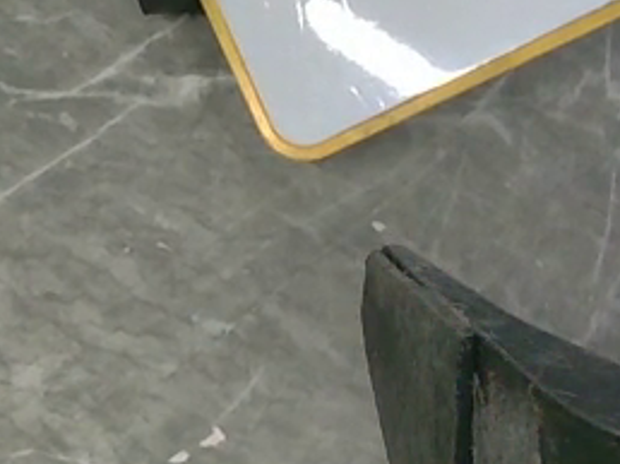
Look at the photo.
I want to know how far the grey marbled table seen at (102, 371) is from the camera. Answer in a sentence.

From where the picture was taken, the grey marbled table seen at (102, 371) is about 14.7 inches away.

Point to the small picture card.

There isn't a small picture card in this view.

